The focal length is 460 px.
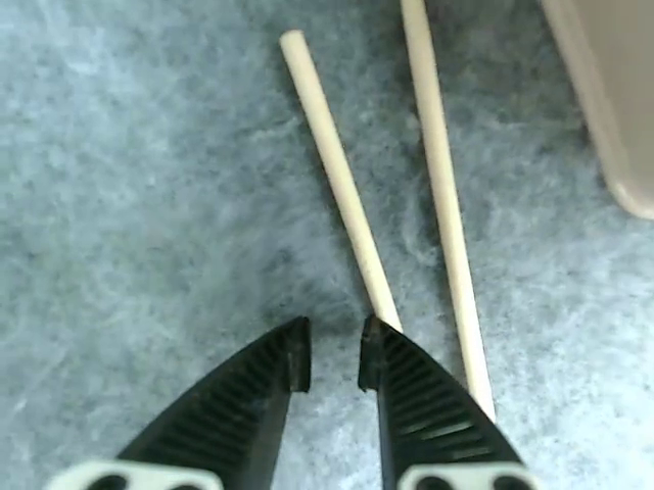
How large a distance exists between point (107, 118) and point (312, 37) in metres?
0.052

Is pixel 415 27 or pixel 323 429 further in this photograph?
pixel 323 429

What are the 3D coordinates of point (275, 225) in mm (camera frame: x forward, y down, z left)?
(118, -5, 16)

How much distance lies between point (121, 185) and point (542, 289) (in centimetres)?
11.5

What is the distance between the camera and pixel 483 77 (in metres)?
0.118

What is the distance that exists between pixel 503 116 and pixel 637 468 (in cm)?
12.0

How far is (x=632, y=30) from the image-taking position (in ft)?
0.326

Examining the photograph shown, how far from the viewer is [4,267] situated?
0.112m

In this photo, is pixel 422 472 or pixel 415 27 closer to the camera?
pixel 422 472

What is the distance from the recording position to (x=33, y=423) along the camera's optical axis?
11.9 cm

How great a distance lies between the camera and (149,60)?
10.8 cm

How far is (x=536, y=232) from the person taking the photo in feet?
0.421

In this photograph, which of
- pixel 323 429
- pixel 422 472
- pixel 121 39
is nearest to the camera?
pixel 422 472

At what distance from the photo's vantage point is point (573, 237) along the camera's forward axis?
130 mm

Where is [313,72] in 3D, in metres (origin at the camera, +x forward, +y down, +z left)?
(0.111, -0.041, 0.006)

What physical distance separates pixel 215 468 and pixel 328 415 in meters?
0.056

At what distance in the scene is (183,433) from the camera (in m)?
0.084

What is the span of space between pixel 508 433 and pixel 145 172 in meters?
0.126

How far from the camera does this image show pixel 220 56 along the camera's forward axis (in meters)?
0.109

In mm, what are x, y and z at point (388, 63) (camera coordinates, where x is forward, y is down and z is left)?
(115, -45, -12)

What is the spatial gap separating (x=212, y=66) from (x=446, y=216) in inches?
2.68

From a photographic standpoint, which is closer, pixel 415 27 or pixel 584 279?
pixel 415 27

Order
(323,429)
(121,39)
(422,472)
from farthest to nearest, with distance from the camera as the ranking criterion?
(323,429), (121,39), (422,472)
